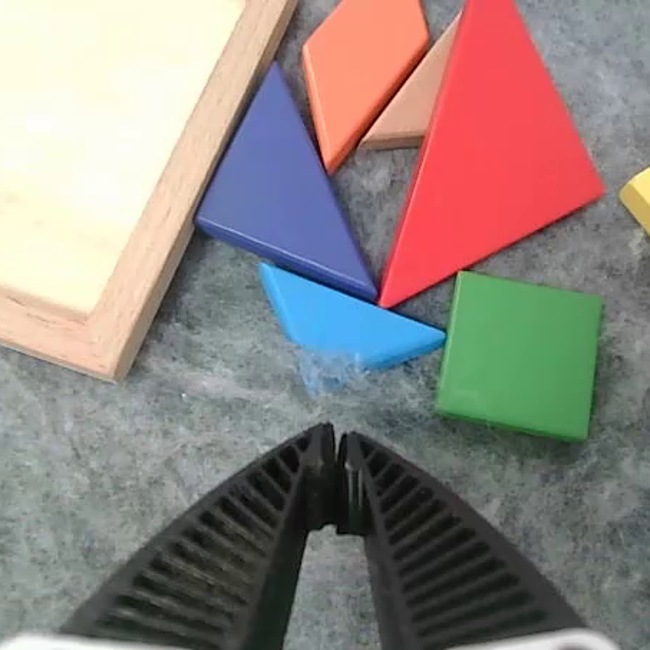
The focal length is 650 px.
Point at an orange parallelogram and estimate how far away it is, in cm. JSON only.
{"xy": [360, 68], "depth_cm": 17.0}
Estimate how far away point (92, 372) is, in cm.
14.3
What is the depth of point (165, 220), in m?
0.15
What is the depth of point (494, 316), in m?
0.15
